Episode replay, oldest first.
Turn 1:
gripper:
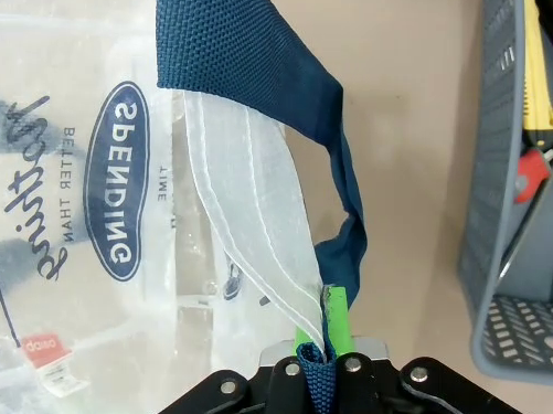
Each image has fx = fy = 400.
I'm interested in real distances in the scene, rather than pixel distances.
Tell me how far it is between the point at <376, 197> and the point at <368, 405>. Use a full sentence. The point at <368, 405> lies at a distance from the point at <376, 197> of about 250 millimetres.
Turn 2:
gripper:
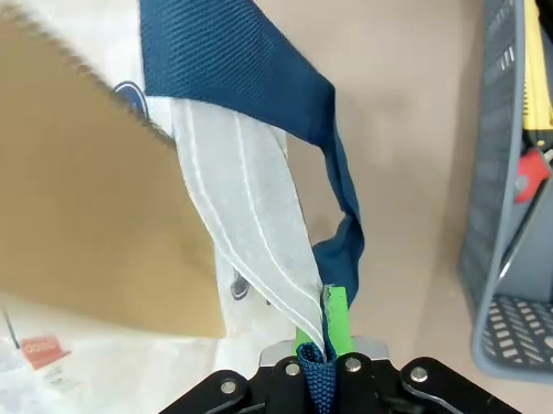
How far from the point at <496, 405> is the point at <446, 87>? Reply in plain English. Straight-line distance, the point at <446, 87> to the point at <496, 405>: 265 millimetres.
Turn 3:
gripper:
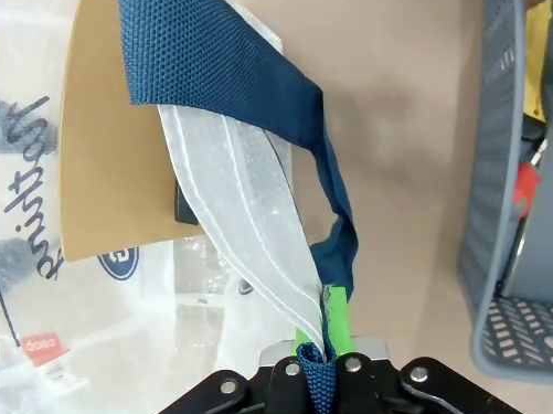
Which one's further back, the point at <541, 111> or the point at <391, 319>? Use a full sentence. Comparing how far the point at <541, 111> and the point at <391, 319> are from the camera, the farther is the point at <391, 319>.
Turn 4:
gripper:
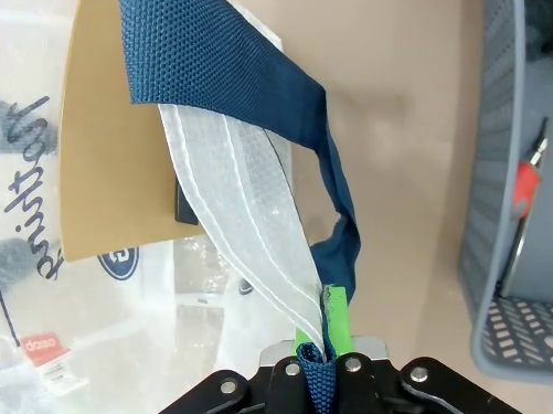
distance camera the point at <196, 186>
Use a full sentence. The distance from the camera to the point at <196, 186> comes out to 104 millimetres.
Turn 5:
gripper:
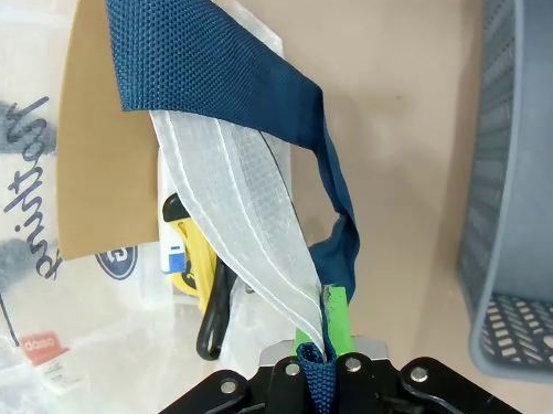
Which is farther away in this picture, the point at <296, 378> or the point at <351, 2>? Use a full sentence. Of the point at <296, 378> and the point at <351, 2>, the camera is farther from the point at <351, 2>.
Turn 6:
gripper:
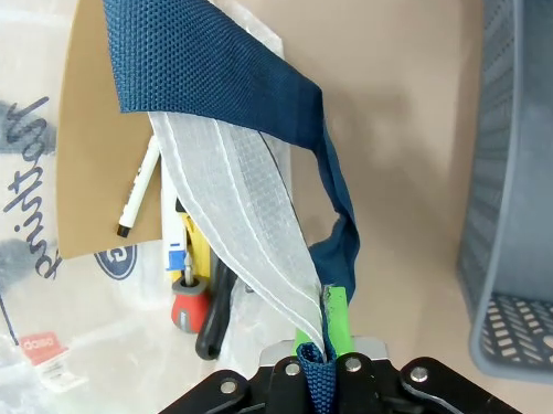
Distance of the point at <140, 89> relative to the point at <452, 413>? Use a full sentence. A straight line from the point at <452, 413> to the point at <140, 89> would be 105 millimetres long.
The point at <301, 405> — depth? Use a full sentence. The scene depth at the point at <301, 405> is 89 millimetres.
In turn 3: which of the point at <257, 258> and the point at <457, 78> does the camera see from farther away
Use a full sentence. Between the point at <457, 78> and the point at <257, 258>, the one that lies farther from the camera is the point at <457, 78>.
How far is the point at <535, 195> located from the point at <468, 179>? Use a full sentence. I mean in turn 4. The vector from the point at <535, 195> to the point at <468, 179> has a length of 61 millimetres.
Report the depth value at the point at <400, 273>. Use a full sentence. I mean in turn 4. The point at <400, 273> is at a depth of 316 millimetres.
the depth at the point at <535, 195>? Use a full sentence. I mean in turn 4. The distance from the camera to the point at <535, 195> is 280 millimetres.
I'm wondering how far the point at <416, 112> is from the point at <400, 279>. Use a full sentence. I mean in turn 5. The vector from the point at <400, 279> to the point at <416, 112> has a length of 135 millimetres.
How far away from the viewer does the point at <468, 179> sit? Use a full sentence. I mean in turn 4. The point at <468, 179> has a depth from the camera of 297 millimetres.
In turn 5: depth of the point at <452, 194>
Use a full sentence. The camera is separated from the point at <452, 194> by 300 millimetres.
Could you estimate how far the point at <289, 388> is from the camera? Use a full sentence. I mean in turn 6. The point at <289, 388> appears at a camera distance of 95 millimetres.
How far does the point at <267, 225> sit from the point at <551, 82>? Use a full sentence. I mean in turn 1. The point at <551, 82> and the point at <267, 225> sit about 288 millimetres from each other.
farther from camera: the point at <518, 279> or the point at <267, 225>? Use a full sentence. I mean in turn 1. Of the point at <518, 279> and the point at <267, 225>, the one sitting further away is the point at <518, 279>.
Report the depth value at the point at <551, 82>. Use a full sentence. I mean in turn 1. The image puts the point at <551, 82> at a depth of 260 millimetres.
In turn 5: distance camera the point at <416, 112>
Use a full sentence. The point at <416, 112> appears at a camera distance of 305 millimetres.
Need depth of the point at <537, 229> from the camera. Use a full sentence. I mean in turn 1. From where the picture was taken, the point at <537, 229> is about 278 millimetres away.
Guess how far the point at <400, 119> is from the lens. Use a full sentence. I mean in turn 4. The z-distance from the camera to the point at <400, 119> is 311 millimetres.
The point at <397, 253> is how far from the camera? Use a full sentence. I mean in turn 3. The camera is separated from the point at <397, 253> by 316 millimetres.
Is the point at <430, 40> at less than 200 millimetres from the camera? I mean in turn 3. no
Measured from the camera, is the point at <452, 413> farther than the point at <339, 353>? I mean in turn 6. no
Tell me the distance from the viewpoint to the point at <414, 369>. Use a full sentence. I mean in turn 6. From where the picture was taken, the point at <414, 369> is about 96 millimetres away.
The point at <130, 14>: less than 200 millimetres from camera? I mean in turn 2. no
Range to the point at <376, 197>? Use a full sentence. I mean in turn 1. The distance from the camera to the point at <376, 197> is 320 millimetres.
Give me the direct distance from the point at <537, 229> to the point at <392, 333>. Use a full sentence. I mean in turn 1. The distance from the point at <537, 229> to the point at <392, 333> is 149 millimetres.
